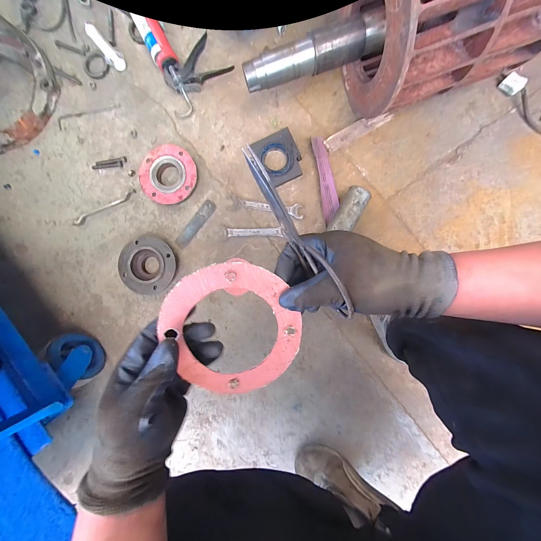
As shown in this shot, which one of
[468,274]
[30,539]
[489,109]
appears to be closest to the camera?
[468,274]

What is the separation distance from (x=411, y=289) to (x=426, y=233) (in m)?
0.498

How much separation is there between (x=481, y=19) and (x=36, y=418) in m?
1.032

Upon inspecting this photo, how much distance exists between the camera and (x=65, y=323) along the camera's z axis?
64.3 cm

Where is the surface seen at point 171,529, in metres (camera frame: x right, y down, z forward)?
(-0.132, 0.343, 0.303)

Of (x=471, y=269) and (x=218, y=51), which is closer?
(x=471, y=269)

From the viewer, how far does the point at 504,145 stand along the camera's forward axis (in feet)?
1.907

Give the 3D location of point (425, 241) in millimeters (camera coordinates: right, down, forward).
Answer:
(409, -76, 600)

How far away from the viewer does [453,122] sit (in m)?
0.593

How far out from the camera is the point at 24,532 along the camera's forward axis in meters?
0.403

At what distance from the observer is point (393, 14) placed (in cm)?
37.5

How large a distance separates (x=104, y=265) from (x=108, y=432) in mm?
582

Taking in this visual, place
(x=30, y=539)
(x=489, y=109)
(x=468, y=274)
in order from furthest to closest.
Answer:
(x=489, y=109)
(x=30, y=539)
(x=468, y=274)

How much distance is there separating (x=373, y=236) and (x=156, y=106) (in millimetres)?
708

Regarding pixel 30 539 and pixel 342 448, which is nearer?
pixel 30 539

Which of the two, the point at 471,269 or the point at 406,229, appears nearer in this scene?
the point at 471,269

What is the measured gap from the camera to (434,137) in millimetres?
595

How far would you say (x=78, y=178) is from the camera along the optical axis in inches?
25.85

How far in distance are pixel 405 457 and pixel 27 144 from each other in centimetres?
135.5

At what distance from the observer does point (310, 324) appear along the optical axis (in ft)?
1.994

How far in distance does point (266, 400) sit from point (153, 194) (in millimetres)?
632

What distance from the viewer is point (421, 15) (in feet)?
1.171

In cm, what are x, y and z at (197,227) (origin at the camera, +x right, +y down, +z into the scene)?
(-20.3, -12.0, 63.3)
